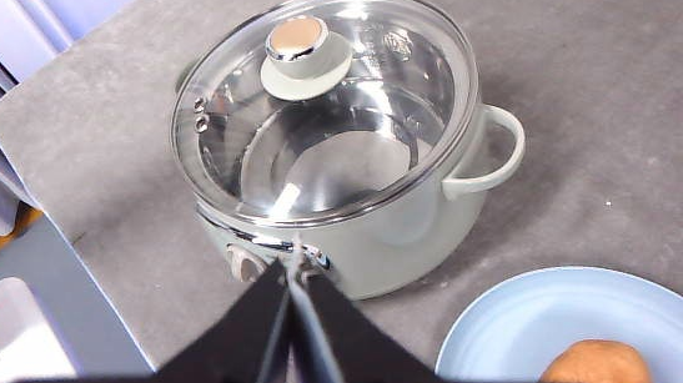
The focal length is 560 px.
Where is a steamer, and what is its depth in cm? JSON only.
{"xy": [433, 206], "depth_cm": 38.0}
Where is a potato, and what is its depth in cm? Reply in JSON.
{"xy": [598, 368], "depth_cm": 33.5}
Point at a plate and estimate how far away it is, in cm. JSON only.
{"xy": [508, 342], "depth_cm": 40.3}
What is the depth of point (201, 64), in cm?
47.4
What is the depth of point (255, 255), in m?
0.40
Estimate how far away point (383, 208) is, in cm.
35.9
